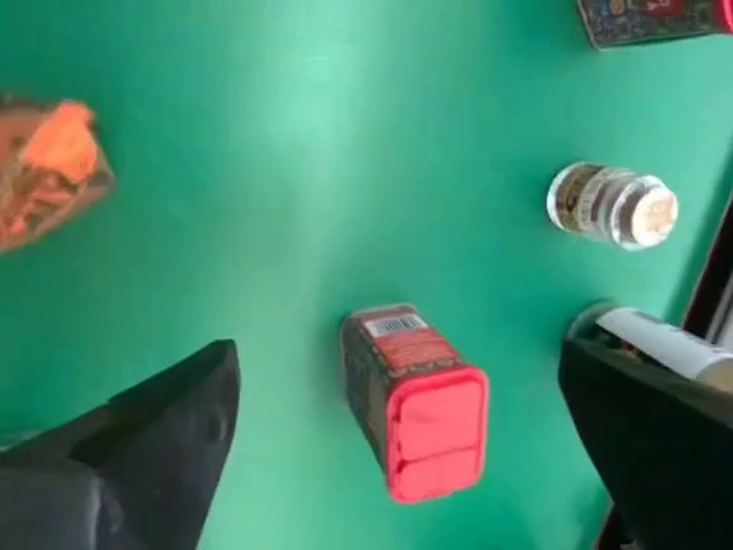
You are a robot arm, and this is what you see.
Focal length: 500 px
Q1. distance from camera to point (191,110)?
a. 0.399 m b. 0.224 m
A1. b.

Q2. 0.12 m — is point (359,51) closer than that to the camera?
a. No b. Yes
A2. a.

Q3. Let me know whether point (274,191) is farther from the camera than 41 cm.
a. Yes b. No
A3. b.

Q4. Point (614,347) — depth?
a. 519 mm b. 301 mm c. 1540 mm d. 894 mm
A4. b.

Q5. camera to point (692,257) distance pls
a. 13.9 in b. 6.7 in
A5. a.

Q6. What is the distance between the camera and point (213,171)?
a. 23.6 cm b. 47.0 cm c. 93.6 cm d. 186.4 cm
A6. a.

